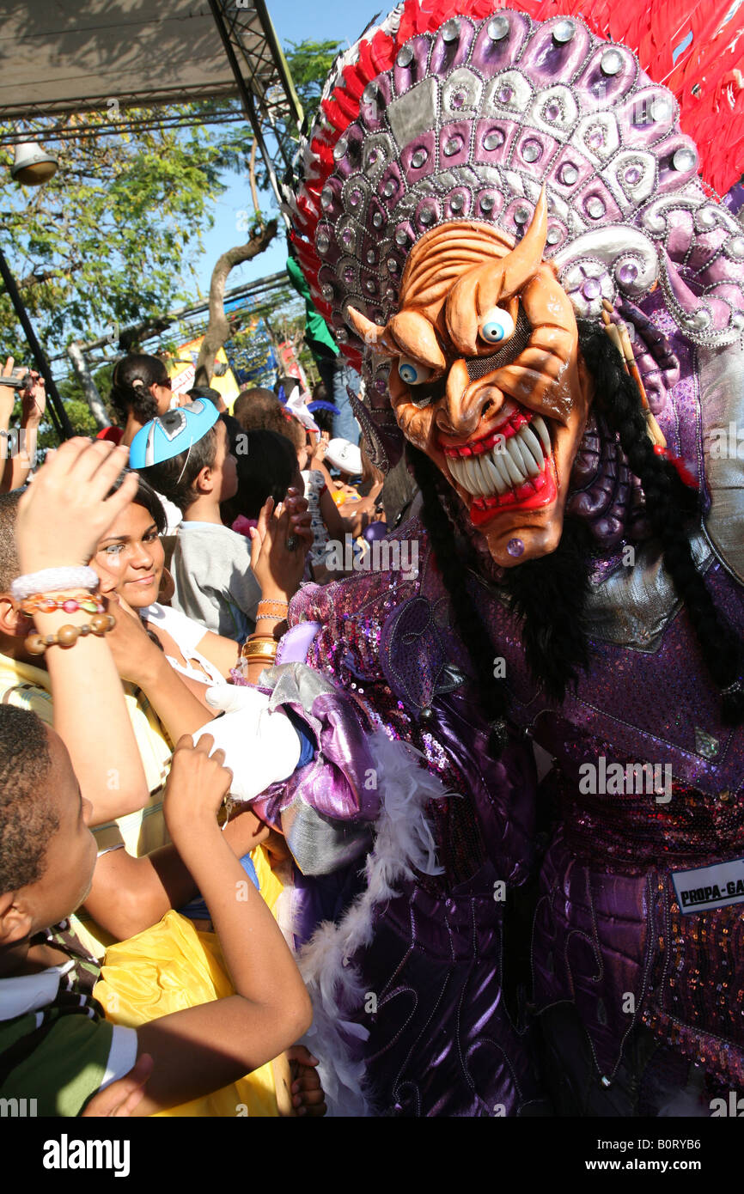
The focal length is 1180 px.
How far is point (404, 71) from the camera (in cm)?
98.9
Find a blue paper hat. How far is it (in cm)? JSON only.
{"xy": [172, 434], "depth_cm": 171.6}
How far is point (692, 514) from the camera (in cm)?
97.7
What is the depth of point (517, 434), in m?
0.936
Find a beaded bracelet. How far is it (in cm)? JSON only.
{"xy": [70, 634], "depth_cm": 97.1}
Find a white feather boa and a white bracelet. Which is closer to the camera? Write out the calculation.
White feather boa: pixel (355, 924), depth: about 114.7 cm
White bracelet: pixel (54, 581), depth: about 97.4 cm
Compare the depths: 97.4 < 114.7
Closer to the camera: white bracelet
